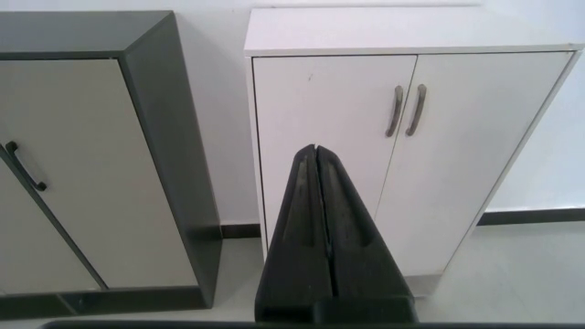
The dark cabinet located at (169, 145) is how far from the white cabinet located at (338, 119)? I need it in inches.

~13.6 in

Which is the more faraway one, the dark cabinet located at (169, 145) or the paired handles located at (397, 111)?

The dark cabinet

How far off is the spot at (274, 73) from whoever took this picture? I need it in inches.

~18.2 in

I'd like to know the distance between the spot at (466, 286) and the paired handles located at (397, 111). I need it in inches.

~31.9 in

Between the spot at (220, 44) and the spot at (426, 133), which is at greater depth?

The spot at (220, 44)

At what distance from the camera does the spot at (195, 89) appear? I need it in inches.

~29.8 in

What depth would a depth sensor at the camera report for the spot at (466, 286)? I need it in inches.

~39.4 in

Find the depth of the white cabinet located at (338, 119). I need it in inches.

~20.4 in

